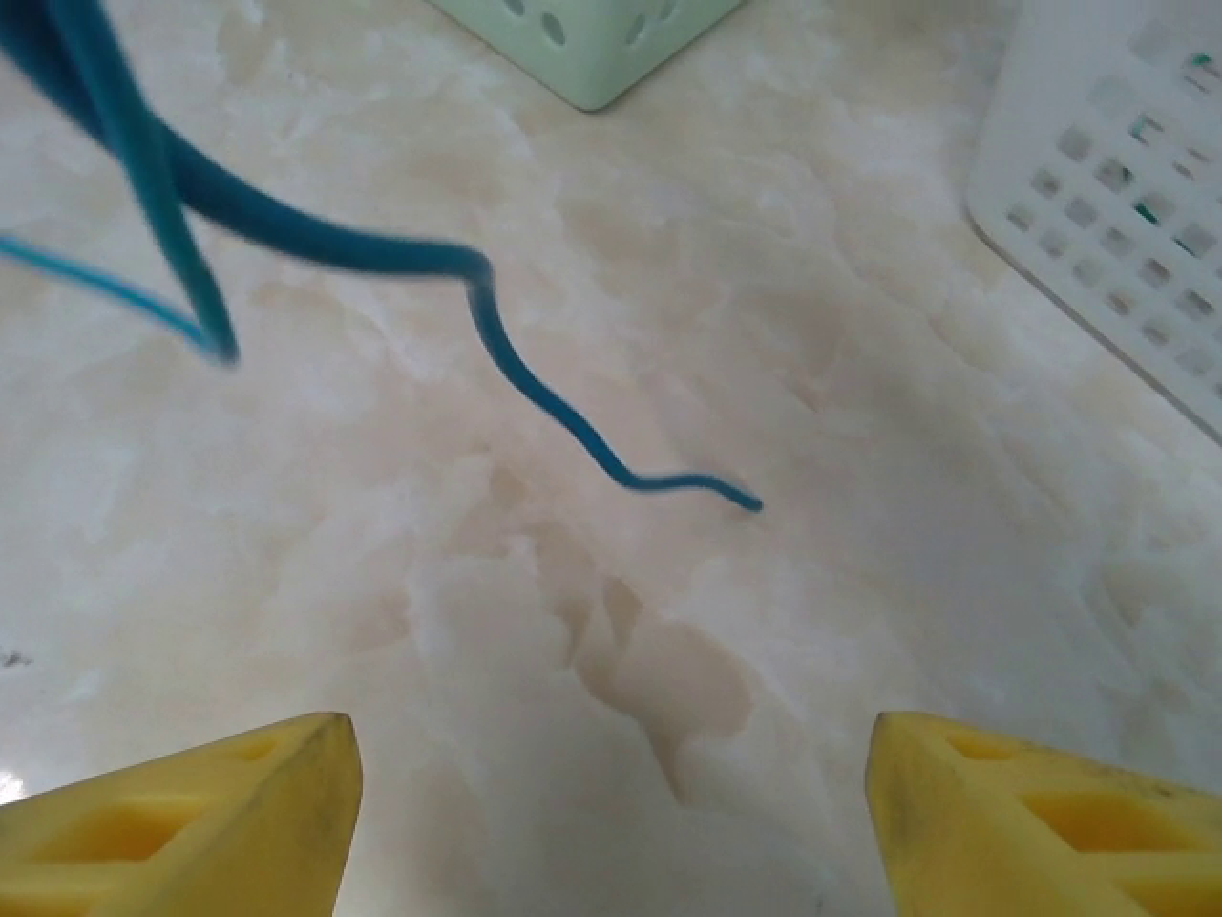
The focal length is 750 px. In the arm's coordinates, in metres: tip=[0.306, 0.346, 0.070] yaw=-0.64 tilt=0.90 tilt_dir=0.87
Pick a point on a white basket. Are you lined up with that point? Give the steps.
White basket: at (1096, 180)
Spot straight below the gripper: (591, 777)
Offset right in the picture ≈ 0.105 m
Offset up in the picture ≈ 0.114 m
Picture right, in the arm's axes = (cos(yaw), sin(yaw)) = (cos(-0.64), sin(-0.64)) = (0.802, -0.597)
Picture up, in the arm's axes = (-sin(yaw), cos(yaw)) = (0.597, 0.802)
Move = offset right * picture right + offset up * picture up = 0.105 * (0.802, -0.597) + 0.114 * (0.597, 0.802) = (0.152, 0.029) m
Goal = tip + move = (0.306, 0.346) + (0.152, 0.029) = (0.458, 0.375) m
Distance to move = sqrt(0.152^2 + 0.029^2) = 0.155 m
Lined up (within 0.02 m)? 0.155 >= 0.02, so no
